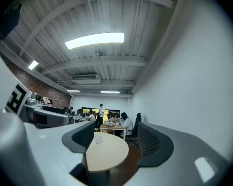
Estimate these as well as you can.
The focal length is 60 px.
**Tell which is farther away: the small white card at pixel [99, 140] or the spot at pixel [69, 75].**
The spot at pixel [69, 75] is more distant.

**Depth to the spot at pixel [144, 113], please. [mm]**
Its depth is about 1991 mm.

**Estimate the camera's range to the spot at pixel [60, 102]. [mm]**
Looks like 3655 mm.

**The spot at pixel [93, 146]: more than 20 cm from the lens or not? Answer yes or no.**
yes

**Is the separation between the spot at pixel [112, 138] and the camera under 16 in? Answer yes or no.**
no

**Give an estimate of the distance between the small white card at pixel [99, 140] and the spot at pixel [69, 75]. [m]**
approx 3.556 m

